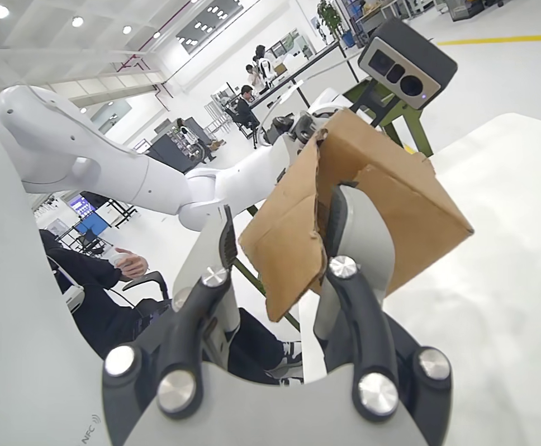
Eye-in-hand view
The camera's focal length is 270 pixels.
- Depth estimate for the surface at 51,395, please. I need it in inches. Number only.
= 10.1
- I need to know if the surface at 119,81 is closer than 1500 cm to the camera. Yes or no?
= Yes.
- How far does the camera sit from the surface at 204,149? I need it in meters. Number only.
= 5.134
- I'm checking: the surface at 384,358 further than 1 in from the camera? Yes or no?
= Yes.
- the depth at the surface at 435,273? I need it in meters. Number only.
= 0.411
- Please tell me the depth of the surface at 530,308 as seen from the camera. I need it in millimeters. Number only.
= 294
